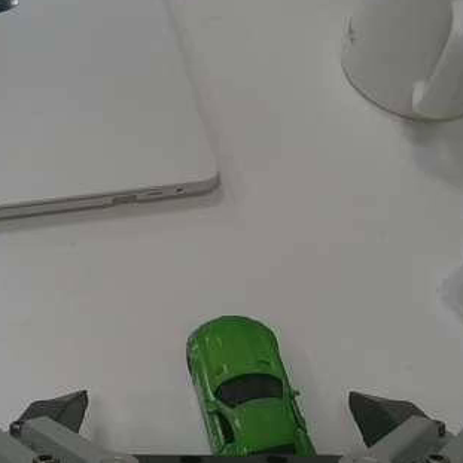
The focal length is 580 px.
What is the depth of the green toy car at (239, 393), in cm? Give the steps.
Actual size ≈ 3.6 cm
Opposite edges: (201, 405), (288, 379)
Apparent size = sqrt((288 - 201)^2 + (405 - 379)^2) = 91 px
Distance = focal length * actual size / apparent size = 580 * 3.6 / 91 = 22.9 cm
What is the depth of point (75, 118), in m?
0.30
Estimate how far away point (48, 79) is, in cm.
31.5
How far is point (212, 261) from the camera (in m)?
0.28
